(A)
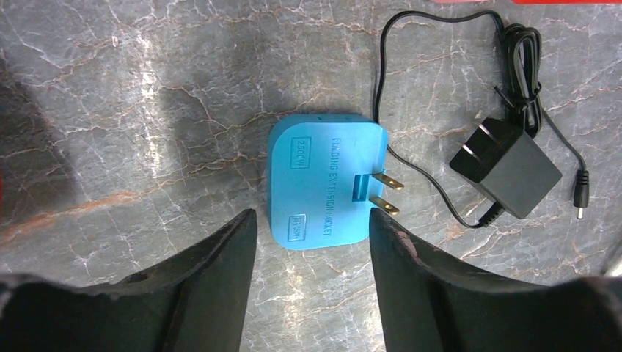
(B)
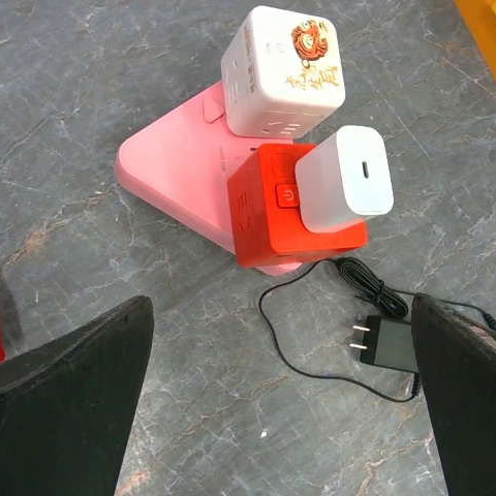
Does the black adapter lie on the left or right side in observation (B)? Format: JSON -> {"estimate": "right"}
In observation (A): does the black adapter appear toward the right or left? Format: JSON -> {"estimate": "right"}
